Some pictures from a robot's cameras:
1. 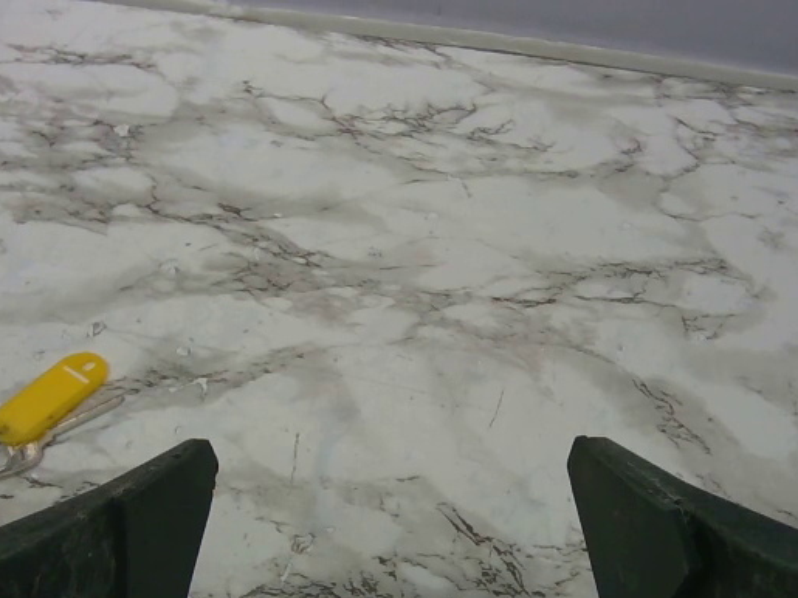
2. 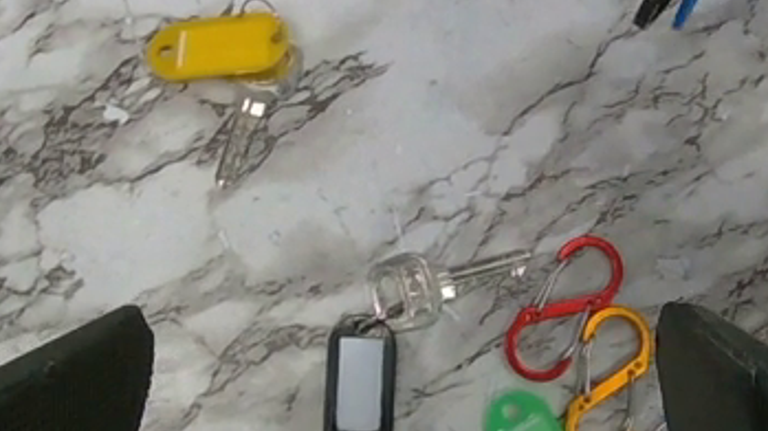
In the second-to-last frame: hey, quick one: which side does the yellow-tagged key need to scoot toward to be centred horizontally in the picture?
right
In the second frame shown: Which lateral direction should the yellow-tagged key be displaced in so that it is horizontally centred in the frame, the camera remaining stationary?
right
